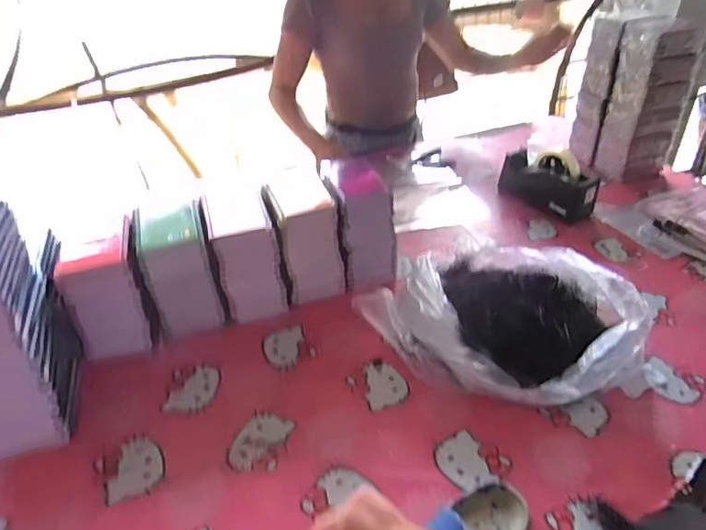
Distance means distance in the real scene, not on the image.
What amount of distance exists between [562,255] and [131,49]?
56.92 inches

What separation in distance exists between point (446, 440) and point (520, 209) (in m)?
0.604

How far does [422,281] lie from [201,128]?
1234mm

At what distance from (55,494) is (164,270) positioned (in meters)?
0.290

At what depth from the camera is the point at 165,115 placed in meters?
1.686

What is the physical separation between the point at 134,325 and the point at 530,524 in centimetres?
59.5

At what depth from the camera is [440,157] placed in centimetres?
130.6

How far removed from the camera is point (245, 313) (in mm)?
823

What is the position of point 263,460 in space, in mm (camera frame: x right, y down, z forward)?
(-106, 235, 641)

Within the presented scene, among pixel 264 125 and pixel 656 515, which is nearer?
pixel 656 515

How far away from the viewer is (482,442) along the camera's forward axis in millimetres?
644

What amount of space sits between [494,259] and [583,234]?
27.9 centimetres

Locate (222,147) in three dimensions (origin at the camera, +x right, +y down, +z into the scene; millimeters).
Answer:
(-443, -404, 1742)

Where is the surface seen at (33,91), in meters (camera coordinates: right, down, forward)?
(-0.965, -0.528, 1.559)

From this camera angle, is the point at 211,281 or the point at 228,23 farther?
the point at 228,23

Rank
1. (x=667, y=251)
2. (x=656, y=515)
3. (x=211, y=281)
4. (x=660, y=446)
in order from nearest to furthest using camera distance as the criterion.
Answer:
(x=656, y=515), (x=660, y=446), (x=211, y=281), (x=667, y=251)

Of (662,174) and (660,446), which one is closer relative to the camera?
(660,446)

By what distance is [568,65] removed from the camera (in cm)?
227.0

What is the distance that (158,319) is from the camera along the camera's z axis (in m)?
0.770

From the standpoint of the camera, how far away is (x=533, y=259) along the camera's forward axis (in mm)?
836

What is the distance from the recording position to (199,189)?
5.850 feet

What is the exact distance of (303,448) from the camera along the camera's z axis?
2.145ft

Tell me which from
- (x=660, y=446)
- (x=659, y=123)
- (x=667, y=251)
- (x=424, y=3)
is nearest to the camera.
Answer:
(x=660, y=446)
